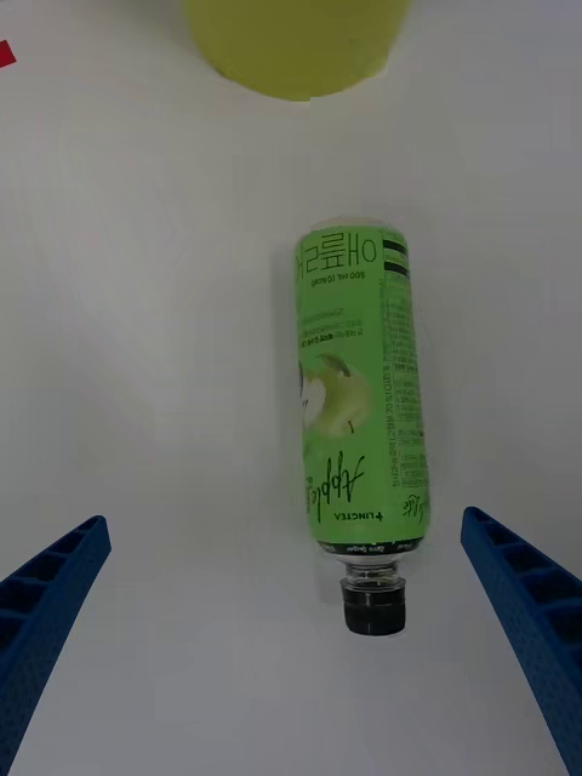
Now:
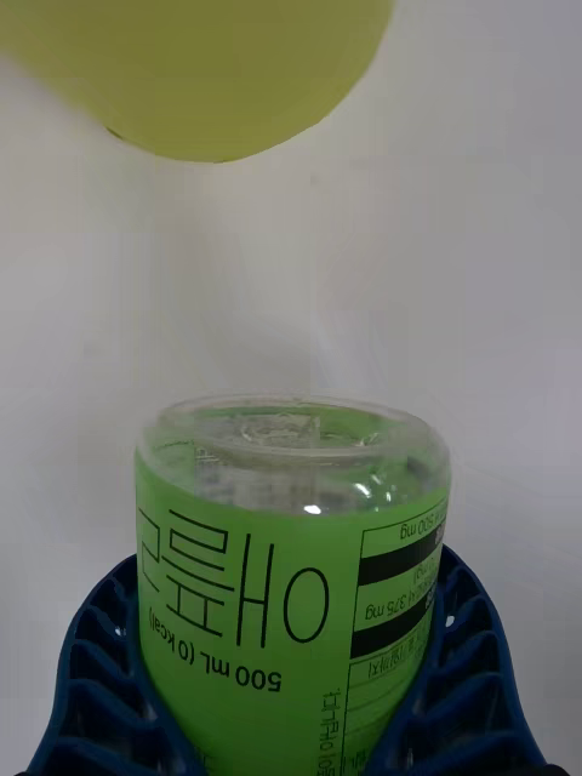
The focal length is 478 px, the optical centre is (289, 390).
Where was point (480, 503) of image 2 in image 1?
[442, 319]
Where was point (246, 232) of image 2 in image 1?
[297, 143]
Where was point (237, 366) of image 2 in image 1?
[281, 224]
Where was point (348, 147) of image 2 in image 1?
[368, 106]
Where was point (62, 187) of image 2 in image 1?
[166, 94]
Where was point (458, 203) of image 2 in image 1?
[433, 147]
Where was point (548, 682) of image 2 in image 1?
[484, 438]
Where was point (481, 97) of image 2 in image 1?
[448, 95]
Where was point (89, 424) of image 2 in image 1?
[161, 252]
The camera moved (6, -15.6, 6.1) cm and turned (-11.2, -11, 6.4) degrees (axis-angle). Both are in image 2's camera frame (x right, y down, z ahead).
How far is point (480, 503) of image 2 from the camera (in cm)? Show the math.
In image 1: (442, 319)
Lens distortion: small
With the camera's turn undone = (442, 319) rotated by (11.2, 11, -6.4) degrees = (548, 183)
Parallax in y = 183 - 503 = -320 px
Pixels from centre = 183 - 390 = -207 px
Depth = (focal length · move down - pixels from centre · move ahead) / parallax = (478 · (-15.6) - (-207) · 6.1) / (-320) = (-7456.8 - (-1262.7)) / (-320) = -6194.1 / (-320) = 19.4 cm
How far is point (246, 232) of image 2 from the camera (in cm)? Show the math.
In image 1: (297, 143)
Lens distortion: small
With the camera's turn undone = (297, 143) rotated by (11.2, 11, -6.4) degrees = (360, -1)
Parallax in y = -1 - 232 = -233 px
Pixels from centre = -1 - 390 = -391 px
Depth = (focal length · move down - pixels from centre · move ahead) / parallax = (478 · (-15.6) - (-391) · 6.1) / (-233) = (-7456.8 - (-2385.1)) / (-233) = -5071.7 / (-233) = 21.8 cm
